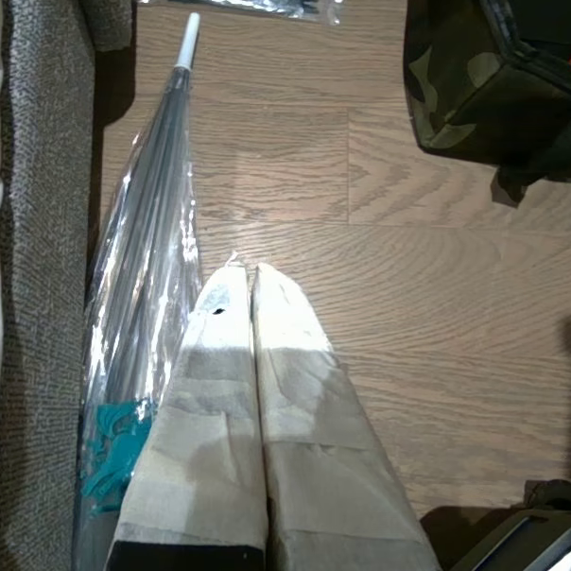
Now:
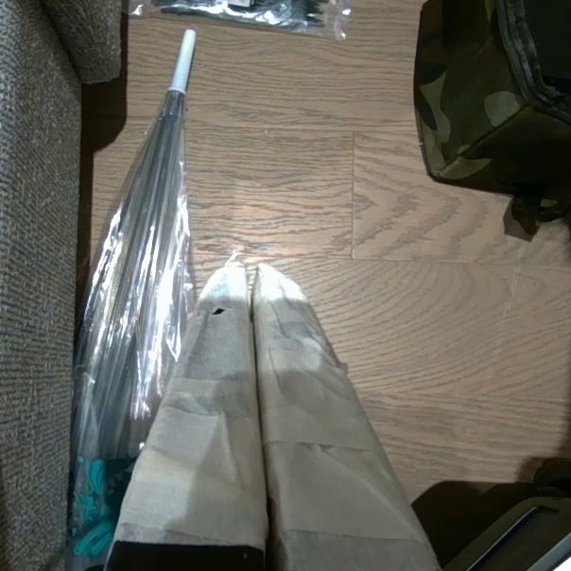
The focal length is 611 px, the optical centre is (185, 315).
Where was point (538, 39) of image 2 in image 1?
[513, 2]
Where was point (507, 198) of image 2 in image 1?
[493, 168]
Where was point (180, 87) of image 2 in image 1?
[185, 64]
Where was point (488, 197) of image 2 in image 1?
[475, 167]
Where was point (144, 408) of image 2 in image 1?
[153, 356]
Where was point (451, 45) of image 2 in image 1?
[436, 22]
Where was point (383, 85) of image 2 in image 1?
[374, 65]
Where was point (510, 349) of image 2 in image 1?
[500, 309]
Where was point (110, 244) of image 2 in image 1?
[119, 209]
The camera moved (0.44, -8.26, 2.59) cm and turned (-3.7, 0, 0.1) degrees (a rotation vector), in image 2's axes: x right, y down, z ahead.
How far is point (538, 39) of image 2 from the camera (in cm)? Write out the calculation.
Match in image 1: (513, 2)
Lens distortion: too large to triangulate
Estimated depth ≈ 46.7 cm
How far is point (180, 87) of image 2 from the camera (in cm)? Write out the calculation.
Match in image 1: (185, 64)
Lens distortion: small
Corrected for the turn = (185, 64) rotated by (3.7, 0, -0.1) degrees = (185, 17)
Disparity in y = 17 − 87 = -70 px
Pixels from centre = 17 − 315 = -298 px
Depth = (focal length × move down − pixels from centre × move ahead) ÷ disparity = (611 × (-8.26) − (-298) × 2.59) ÷ (-70) = (-5046.86 − (-771.82)) ÷ (-70) = -4275.04 ÷ (-70) = 61.1 cm
